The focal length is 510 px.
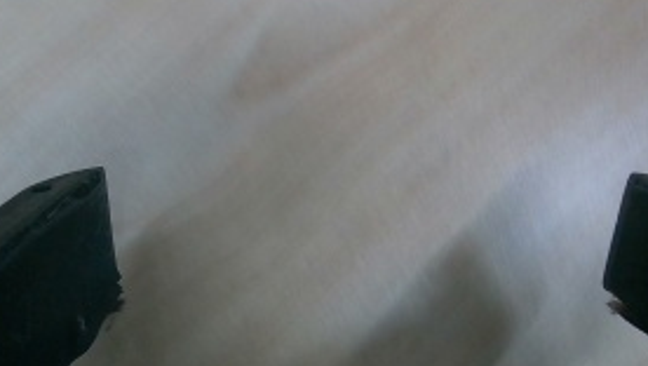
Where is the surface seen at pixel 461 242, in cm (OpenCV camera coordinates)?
(3.0, 1.3, 11.4)

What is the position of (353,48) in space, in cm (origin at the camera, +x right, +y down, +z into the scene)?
(0.7, -3.2, 12.1)

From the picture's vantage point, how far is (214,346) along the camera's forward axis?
0.101 metres

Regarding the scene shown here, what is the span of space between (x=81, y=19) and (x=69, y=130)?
0.027 meters

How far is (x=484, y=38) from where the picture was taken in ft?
0.418

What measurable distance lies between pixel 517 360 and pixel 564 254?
27 millimetres

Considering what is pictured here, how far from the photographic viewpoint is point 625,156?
0.127 m

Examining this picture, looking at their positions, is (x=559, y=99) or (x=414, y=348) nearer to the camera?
(x=414, y=348)

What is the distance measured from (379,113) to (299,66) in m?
0.022

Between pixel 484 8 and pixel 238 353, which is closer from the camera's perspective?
pixel 238 353

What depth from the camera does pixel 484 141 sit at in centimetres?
12.1

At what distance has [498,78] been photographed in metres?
0.125

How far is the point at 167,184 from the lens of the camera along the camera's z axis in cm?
10.7

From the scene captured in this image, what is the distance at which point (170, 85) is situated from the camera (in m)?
0.112

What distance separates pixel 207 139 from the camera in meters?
0.111

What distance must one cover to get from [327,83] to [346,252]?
3.9 centimetres

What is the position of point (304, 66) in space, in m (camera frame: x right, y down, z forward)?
(-0.005, -0.027, 0.118)

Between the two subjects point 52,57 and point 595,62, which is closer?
point 52,57

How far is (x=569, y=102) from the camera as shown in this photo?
128mm

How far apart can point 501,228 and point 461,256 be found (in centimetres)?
1.2
